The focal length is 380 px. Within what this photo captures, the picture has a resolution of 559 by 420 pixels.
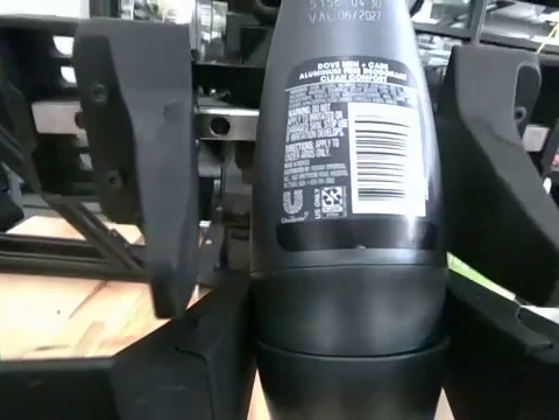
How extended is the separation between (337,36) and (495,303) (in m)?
0.07

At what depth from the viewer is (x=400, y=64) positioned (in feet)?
0.26

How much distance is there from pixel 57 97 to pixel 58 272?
1.487 feet

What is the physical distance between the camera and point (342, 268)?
70 millimetres

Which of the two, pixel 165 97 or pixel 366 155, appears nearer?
pixel 366 155

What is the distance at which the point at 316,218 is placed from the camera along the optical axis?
73mm

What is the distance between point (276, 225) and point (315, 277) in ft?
0.04

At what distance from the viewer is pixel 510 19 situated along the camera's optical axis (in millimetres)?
3425

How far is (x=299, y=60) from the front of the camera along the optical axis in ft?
0.27

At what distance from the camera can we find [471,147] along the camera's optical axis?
8.9 cm

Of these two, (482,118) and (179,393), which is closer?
(179,393)

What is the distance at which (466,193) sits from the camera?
0.293ft

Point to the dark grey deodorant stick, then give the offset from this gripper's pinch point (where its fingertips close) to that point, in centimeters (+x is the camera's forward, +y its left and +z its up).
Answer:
(348, 175), offset (-3.5, 0.6, 2.5)

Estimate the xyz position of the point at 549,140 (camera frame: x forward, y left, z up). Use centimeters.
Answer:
(12.7, -9.7, 2.5)

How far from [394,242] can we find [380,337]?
1.8 centimetres

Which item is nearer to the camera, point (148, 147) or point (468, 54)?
point (148, 147)

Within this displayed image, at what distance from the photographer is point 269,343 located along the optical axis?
7.8cm

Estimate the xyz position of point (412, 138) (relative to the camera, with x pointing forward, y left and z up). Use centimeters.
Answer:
(7.7, -2.8, 1.5)
